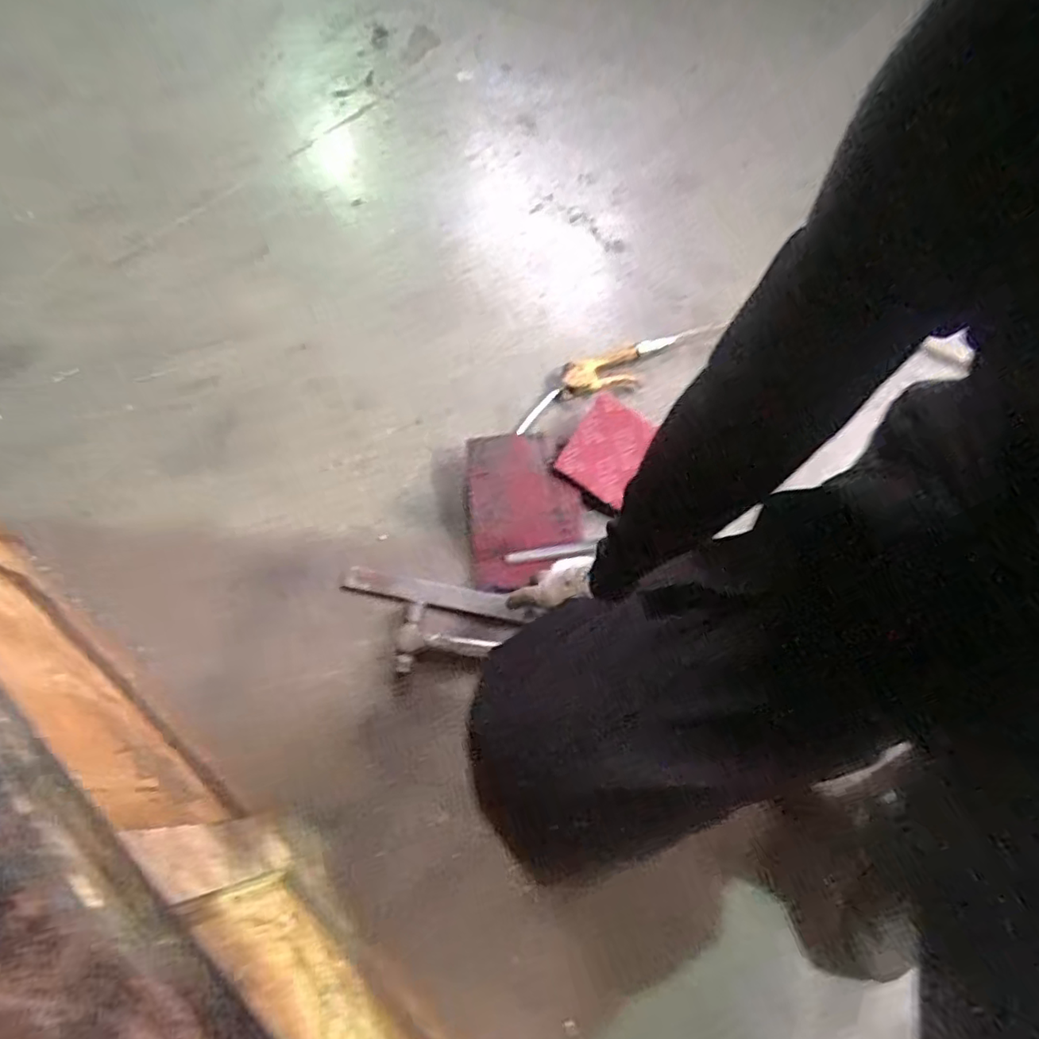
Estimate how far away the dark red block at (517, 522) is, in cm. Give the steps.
Edge pixels: (511, 433), (511, 591)
True size ≈ 22.0 cm
Size in pixels = 591 - 433 = 158 px
Focal length ≈ 620 px
Depth = focal length × true size / size in pixels = 620 × 22.0 / 158 = 86.3 cm
